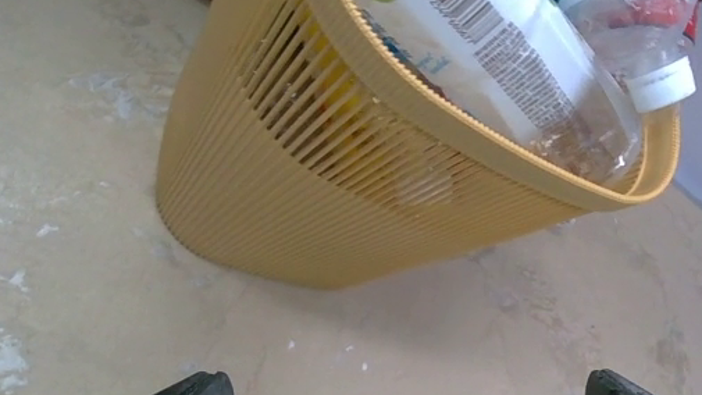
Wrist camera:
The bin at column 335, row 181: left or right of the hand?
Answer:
left
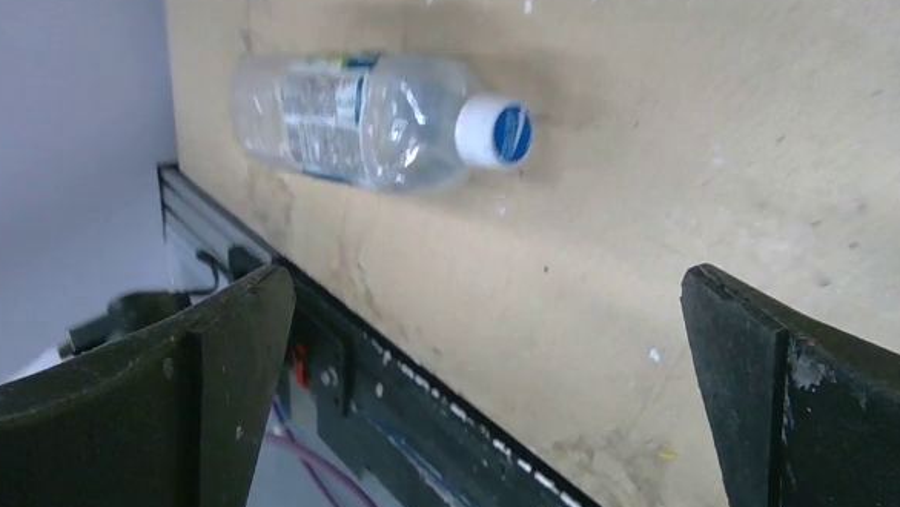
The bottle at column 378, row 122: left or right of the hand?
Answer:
left
